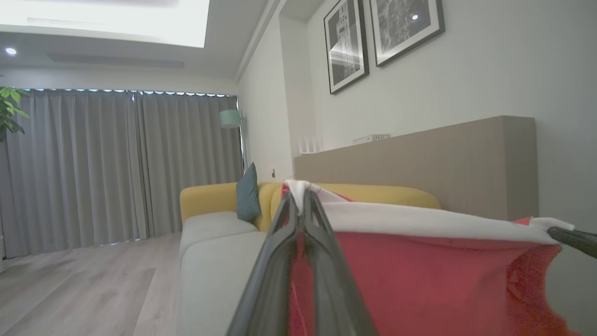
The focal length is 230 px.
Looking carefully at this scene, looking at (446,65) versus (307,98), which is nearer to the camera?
(446,65)

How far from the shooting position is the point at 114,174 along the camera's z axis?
3.04 m

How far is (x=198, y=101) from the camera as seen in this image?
3569 mm

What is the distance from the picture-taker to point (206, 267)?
3.432 ft

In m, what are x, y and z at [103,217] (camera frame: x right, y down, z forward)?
(-2.621, 0.526, 2.965)

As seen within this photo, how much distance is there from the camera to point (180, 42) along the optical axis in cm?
263.9

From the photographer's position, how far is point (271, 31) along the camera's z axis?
223.9cm

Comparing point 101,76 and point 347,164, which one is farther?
point 101,76

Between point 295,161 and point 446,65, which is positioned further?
point 295,161

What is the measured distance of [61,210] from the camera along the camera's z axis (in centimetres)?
278.6

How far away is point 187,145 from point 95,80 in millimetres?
1428

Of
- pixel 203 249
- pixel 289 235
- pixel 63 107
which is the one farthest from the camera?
pixel 63 107

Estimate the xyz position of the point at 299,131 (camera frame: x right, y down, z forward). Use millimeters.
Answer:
(5, -424, 2068)

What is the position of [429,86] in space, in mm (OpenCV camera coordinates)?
(657, -459, 1125)

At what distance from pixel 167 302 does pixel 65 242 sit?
8.363 ft

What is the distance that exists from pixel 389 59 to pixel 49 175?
158.14 inches

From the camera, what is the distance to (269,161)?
2.63 metres

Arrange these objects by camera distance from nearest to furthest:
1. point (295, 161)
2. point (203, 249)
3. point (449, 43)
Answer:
point (449, 43) → point (203, 249) → point (295, 161)

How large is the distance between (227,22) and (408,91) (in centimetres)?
217.9

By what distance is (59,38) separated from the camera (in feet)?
7.47

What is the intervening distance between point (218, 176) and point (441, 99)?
326.8 cm

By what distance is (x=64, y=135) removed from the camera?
110.76 inches

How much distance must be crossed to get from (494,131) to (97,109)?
4.12 meters
